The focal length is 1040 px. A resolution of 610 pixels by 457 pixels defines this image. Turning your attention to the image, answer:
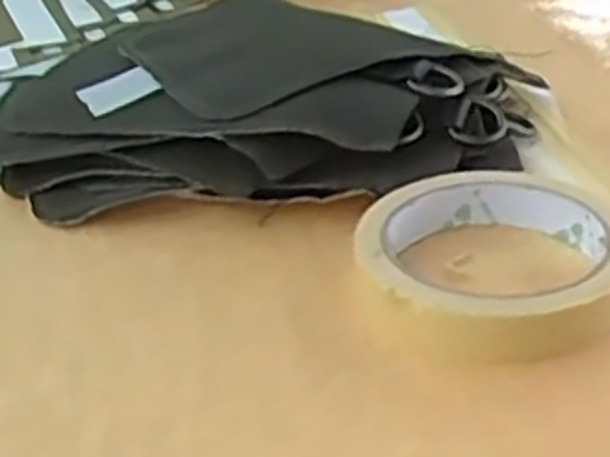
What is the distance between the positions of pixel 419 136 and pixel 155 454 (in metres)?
0.181

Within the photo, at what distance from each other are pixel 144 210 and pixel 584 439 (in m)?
0.203

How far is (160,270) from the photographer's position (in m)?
0.393

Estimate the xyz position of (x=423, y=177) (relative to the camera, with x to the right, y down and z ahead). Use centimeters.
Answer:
(4.6, -2.0, 39.9)

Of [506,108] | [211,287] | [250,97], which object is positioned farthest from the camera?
[506,108]

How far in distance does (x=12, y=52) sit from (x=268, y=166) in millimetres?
236

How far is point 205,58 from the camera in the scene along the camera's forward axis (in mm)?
473

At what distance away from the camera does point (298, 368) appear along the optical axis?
13.26 inches

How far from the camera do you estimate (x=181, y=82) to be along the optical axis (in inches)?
18.01

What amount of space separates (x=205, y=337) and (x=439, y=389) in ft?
0.274

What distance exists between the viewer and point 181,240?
409mm

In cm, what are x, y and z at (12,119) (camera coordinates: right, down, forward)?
(-12.9, -4.8, 46.5)

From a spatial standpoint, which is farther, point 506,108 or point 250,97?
point 506,108

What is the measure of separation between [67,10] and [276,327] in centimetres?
36.9

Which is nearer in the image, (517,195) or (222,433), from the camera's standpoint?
(222,433)

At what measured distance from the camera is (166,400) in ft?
1.070

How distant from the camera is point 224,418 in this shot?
1.032ft

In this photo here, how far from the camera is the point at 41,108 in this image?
46.3 cm

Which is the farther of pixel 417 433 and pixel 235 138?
pixel 235 138

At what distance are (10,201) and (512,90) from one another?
0.232 metres

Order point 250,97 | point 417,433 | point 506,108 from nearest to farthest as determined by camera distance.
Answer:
point 417,433, point 250,97, point 506,108

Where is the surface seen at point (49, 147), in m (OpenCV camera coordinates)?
(-0.107, -0.034, 0.441)

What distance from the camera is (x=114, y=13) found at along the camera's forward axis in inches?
25.24
